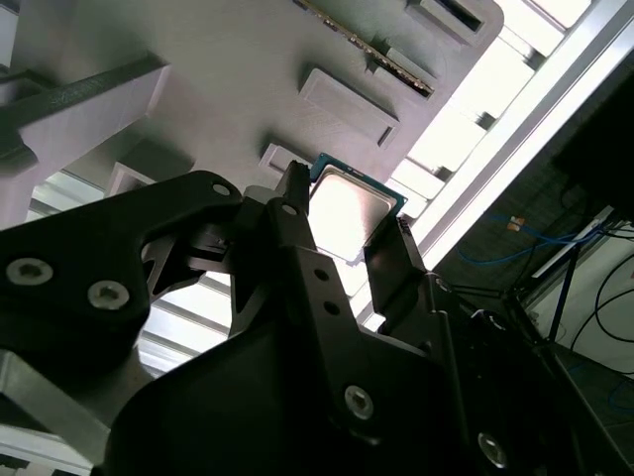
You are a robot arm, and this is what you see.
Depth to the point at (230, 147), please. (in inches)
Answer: 9in.
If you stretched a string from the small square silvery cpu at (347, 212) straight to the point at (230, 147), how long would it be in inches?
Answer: 5in.
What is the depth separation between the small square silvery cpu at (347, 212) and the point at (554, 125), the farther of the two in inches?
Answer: 3in.
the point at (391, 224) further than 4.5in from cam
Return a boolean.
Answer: True
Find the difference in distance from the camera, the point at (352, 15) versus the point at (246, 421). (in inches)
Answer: 6in.
